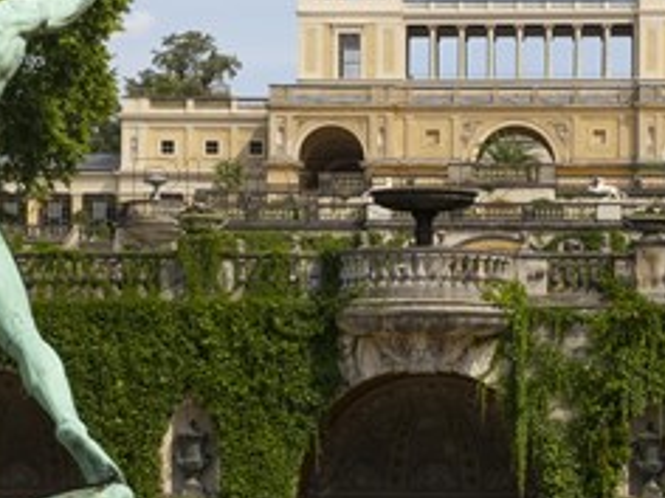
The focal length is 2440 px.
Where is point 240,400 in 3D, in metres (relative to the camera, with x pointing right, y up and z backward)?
(-1.22, -2.03, -32.57)

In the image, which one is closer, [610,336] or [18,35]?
[18,35]

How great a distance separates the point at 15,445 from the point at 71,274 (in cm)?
349

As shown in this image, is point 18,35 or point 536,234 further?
point 536,234

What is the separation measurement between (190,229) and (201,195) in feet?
91.1

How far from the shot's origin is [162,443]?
32.7 metres

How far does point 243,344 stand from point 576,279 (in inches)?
178

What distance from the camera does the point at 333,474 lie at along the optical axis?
1362 inches

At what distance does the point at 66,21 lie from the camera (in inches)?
535

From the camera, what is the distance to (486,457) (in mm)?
34462

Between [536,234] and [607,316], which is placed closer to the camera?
[607,316]

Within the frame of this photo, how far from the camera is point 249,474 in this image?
32469 millimetres

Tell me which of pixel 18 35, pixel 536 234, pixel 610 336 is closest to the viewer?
pixel 18 35

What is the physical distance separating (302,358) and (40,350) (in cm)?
1942

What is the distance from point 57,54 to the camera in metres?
49.7

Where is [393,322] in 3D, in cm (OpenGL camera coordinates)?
(79, -95, -3178)

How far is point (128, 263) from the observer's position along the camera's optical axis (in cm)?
3316

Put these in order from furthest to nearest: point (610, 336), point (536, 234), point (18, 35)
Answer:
1. point (536, 234)
2. point (610, 336)
3. point (18, 35)

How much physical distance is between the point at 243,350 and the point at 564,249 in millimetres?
5052

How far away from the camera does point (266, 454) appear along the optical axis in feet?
107

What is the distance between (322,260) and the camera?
32863 millimetres

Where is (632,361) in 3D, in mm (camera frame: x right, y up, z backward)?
(3936, -1479, -31947)

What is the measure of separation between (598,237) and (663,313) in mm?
7305
